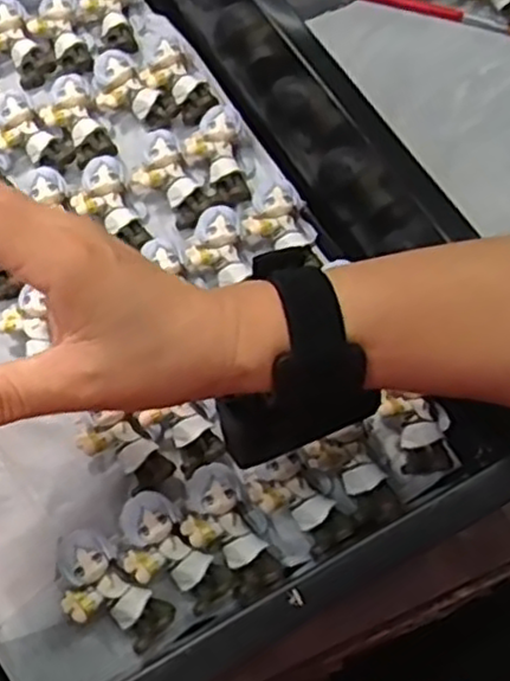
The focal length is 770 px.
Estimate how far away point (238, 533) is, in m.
0.363
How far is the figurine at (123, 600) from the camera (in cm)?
36.3
